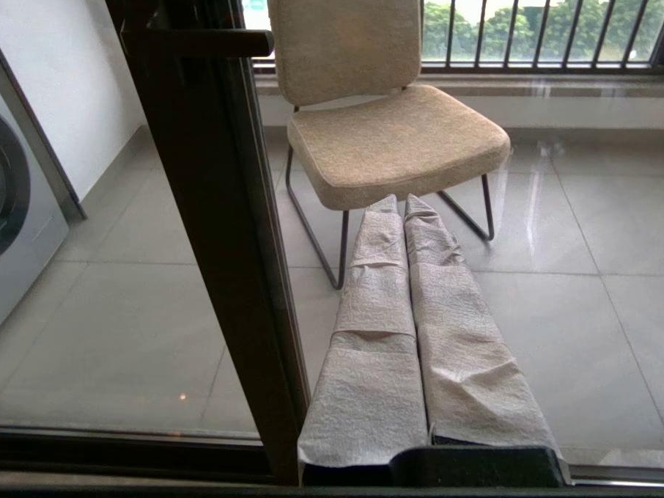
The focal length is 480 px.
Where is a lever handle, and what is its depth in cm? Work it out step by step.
Position in the image: (198, 42)
Endpoints: (124, 42), (272, 44)
Apparent span = √((272 - 124)² + (44 - 42)²) = 148 px
Physical span ≈ 11.6 cm
Distance from the camera = focal length · physical span / apparent span = 480 · 11.6 / 148 = 37.6 cm
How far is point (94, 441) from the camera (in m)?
1.073
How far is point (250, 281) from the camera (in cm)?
59.6
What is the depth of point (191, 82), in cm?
42.2
